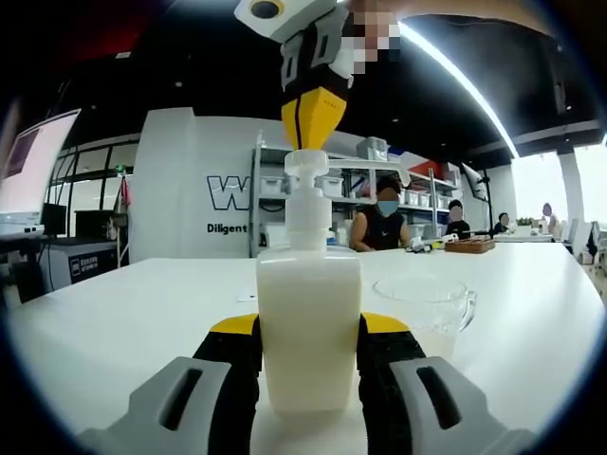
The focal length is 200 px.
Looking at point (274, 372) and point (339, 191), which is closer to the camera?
point (274, 372)

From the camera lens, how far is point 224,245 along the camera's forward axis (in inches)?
96.07

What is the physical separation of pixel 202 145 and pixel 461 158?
5.227 metres

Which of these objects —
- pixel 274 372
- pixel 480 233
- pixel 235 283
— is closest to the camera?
pixel 274 372

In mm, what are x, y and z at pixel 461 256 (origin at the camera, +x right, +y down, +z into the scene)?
(730, 133, 744)

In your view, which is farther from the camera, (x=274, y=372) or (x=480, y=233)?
(x=480, y=233)

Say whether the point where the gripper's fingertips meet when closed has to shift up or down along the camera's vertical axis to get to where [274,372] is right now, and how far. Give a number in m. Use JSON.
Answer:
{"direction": "down", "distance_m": 0.032}

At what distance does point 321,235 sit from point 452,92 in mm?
3192

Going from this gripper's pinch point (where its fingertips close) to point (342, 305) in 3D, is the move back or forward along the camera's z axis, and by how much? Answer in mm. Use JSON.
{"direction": "back", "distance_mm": 28}

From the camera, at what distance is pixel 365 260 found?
854 mm

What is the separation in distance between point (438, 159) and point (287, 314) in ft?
16.164

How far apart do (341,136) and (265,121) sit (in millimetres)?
1228

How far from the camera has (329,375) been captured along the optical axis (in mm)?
93

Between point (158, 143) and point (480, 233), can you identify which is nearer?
point (480, 233)

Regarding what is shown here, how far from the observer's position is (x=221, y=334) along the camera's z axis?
0.080 metres

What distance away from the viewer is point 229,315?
0.932ft

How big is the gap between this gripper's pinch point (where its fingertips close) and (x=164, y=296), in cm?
36.4

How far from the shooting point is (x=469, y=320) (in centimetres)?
20.2

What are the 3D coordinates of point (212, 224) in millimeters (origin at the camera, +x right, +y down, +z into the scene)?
(-1229, -56, 2387)

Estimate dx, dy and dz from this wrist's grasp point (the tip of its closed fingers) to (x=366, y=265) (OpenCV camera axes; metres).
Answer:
(0.222, 0.090, 0.599)

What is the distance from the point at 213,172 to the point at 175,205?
0.671 m

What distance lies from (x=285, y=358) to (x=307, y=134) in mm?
140

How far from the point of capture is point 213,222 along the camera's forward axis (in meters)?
2.391

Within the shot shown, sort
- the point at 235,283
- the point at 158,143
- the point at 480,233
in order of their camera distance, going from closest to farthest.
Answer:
1. the point at 235,283
2. the point at 480,233
3. the point at 158,143

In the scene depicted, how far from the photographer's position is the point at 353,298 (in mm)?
97

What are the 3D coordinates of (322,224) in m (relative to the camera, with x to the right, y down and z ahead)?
(0.009, -0.003, 0.123)

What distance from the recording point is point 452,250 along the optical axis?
2.877 feet
